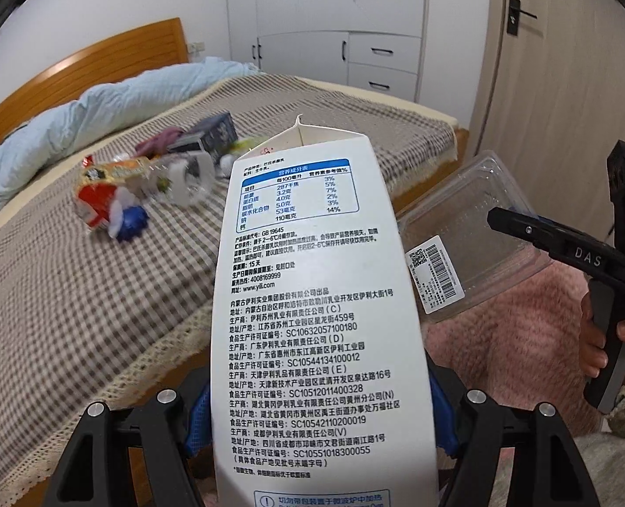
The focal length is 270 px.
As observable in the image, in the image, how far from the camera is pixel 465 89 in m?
0.950

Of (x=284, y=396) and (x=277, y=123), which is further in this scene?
(x=277, y=123)

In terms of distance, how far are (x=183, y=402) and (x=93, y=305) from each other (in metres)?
0.231

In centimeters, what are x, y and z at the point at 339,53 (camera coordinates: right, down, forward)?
(14.2, -116.6, 124.2)

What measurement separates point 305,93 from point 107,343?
0.883 meters

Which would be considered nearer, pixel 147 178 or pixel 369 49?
pixel 147 178

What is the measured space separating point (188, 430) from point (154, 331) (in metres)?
0.191

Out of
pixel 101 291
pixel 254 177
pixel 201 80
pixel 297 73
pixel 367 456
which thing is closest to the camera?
pixel 367 456

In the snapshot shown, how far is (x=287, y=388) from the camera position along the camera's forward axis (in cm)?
7.7

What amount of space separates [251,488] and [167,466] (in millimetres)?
34

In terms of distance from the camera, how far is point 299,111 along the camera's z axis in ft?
2.112

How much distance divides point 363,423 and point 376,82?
1571 mm

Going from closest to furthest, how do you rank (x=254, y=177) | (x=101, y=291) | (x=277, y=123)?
(x=254, y=177), (x=101, y=291), (x=277, y=123)

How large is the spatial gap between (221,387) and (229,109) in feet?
2.626

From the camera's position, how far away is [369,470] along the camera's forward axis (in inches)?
2.32

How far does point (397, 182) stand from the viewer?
16.39 inches

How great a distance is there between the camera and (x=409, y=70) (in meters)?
1.075

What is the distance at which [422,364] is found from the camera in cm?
7.3

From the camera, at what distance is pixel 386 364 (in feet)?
0.247

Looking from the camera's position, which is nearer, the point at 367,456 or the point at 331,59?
the point at 367,456

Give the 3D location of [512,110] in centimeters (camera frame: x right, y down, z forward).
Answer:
(91.3, -69.9, 86.6)

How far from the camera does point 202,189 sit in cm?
35.0

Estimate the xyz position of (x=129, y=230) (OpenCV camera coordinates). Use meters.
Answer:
(-0.226, -0.033, 0.277)
